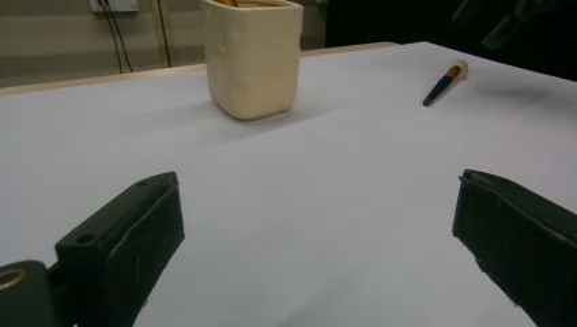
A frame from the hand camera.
Seen from the camera, the cup at [255, 57] lies at a depth of 27 centimeters.
Measured from the camera, the closer of point [151, 17] and point [324, 19] is point [151, 17].
Comparing how far point [377, 175] and point [134, 195] are from the camera, the farther is point [377, 175].
The camera's distance to point [340, 165] comes out to 26 centimeters.
The distance from the camera to point [237, 281] is 16 centimeters.
In camera coordinates, point [169, 277] has a depth of 16 centimeters.
The estimated distance from the cup at [255, 57] to point [237, 281] is 20 centimeters.
The real-world distance between point [340, 165] and point [134, 195] is approximately 20 centimeters.
